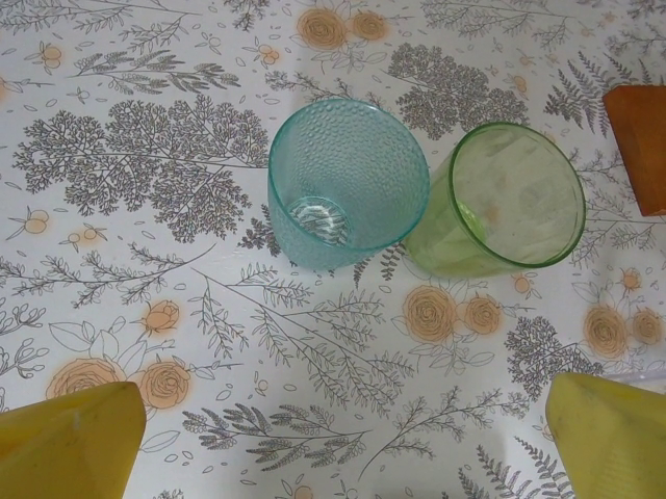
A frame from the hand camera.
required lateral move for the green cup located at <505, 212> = right
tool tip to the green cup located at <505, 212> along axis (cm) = 18.8
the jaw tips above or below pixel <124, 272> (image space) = below
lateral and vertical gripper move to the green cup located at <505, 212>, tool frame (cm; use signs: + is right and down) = (11.2, 2.5)
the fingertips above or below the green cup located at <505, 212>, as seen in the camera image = below
